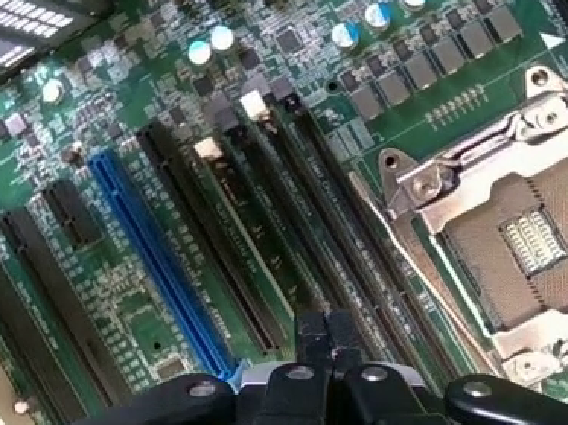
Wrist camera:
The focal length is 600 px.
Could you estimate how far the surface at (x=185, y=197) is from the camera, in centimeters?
20.5cm
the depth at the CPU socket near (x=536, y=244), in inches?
8.0in
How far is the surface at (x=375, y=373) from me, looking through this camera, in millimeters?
118mm
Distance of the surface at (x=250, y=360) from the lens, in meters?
0.221m
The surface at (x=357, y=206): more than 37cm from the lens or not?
nope
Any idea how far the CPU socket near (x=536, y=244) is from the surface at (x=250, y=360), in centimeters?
10.7cm
